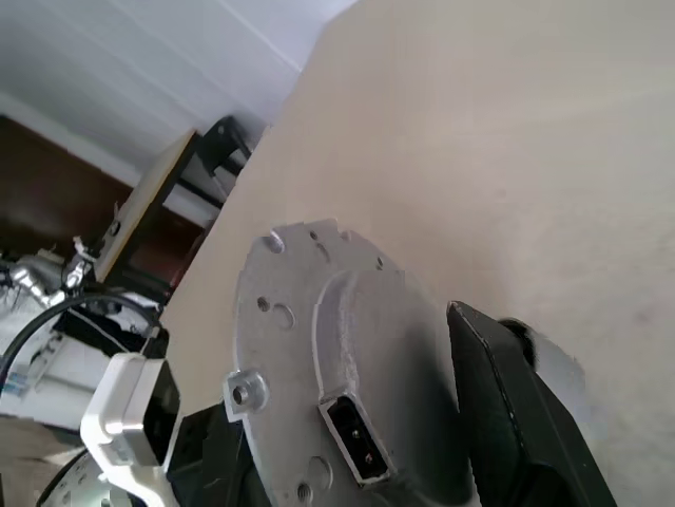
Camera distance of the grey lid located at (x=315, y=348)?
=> 0.074 m
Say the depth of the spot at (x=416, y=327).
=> 0.096 m
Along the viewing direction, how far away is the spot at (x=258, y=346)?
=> 0.068 m
